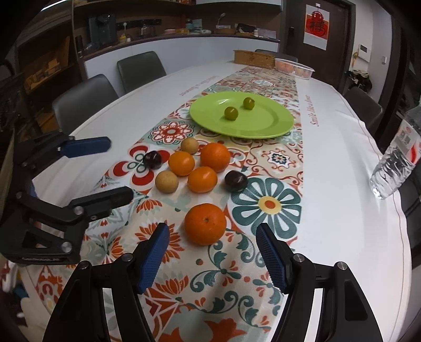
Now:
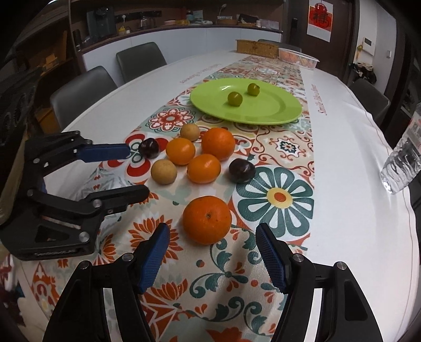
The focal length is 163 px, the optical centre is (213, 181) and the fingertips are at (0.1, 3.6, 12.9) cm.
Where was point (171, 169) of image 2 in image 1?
[173, 179]
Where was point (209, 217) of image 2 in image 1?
[207, 221]
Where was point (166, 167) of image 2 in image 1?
[169, 178]
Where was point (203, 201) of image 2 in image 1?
[202, 207]
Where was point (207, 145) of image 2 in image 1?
[205, 158]
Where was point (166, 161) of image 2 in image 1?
[169, 172]
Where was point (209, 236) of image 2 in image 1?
[207, 238]
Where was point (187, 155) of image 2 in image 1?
[187, 168]
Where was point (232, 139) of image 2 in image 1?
[228, 153]
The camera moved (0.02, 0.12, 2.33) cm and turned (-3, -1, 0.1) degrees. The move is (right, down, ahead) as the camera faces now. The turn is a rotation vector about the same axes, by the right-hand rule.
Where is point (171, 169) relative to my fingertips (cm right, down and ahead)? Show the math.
In image 1: (173, 179)
Lens distortion: small
Corrected for the turn = (173, 179) rotated by (3, 1, -0.1) degrees = (176, 171)
Disparity in x = 176 − 171 = 5 px, too small to triangulate
Depth by eye ≈ 16.6 cm
Right of the camera = (x − centre x) × depth / focal length = (171 − 213) × 16.6 / 163 = -4.3 cm
Down from the camera = (y − centre y) × depth / focal length = (169 − 181) × 16.6 / 163 = -1.2 cm
Offset = (right, down, depth) − fingertips = (-4.3, -1.2, 16.6) − (0.1, 3.6, 12.9) = (-4.4, -4.8, 3.7) cm
Between the fingers? no
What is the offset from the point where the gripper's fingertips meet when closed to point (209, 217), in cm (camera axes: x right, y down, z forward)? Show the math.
In image 1: (207, 221)
Lens distortion: small
Corrected for the turn = (207, 221) rotated by (3, 1, -0.1) degrees = (210, 212)
Disparity in y = 212 − 217 = -5 px, too small to triangulate
Depth by eye ≈ 12.0 cm
Right of the camera = (x − centre x) × depth / focal length = (209 − 213) × 12.0 / 163 = -0.3 cm
Down from the camera = (y − centre y) × depth / focal length = (217 − 181) × 12.0 / 163 = 2.7 cm
Offset = (right, down, depth) − fingertips = (-0.3, 2.7, 12.0) − (0.1, 3.6, 12.9) = (-0.4, -0.9, -0.9) cm
Between the fingers? maybe
